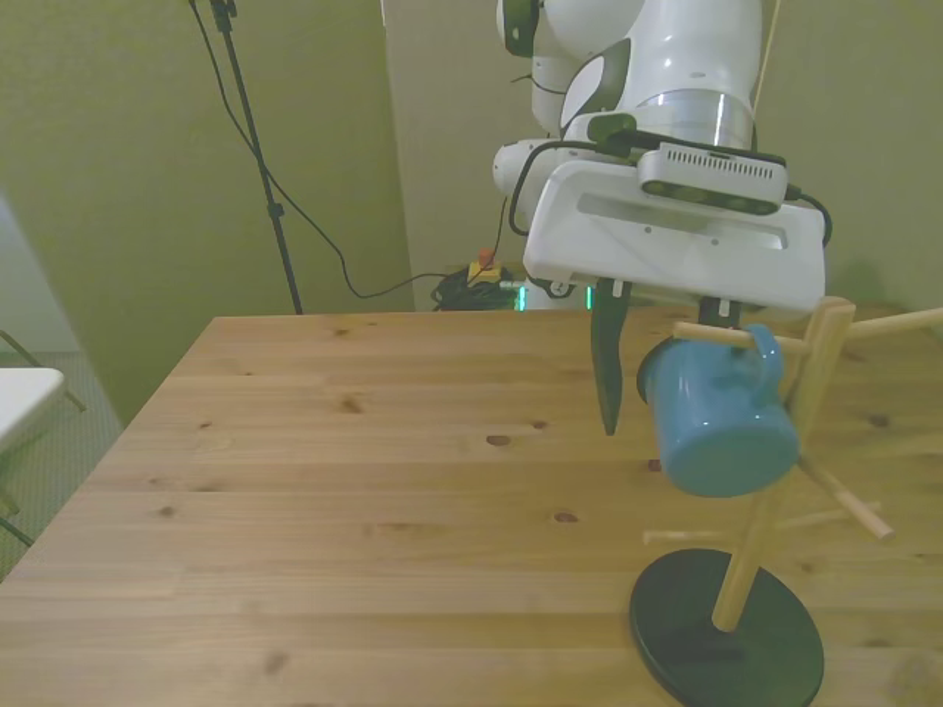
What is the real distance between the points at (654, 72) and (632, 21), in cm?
24.5
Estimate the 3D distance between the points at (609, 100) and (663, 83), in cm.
6.1
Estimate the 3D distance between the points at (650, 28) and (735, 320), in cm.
22.3
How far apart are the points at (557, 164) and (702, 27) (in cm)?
13.6
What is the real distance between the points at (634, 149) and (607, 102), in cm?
8.8
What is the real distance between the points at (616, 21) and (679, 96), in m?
0.284
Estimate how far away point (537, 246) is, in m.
0.387
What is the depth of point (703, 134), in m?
0.374
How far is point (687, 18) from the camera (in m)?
0.398
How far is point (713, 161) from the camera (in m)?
0.382
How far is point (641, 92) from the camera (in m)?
0.414
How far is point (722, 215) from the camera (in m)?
0.393
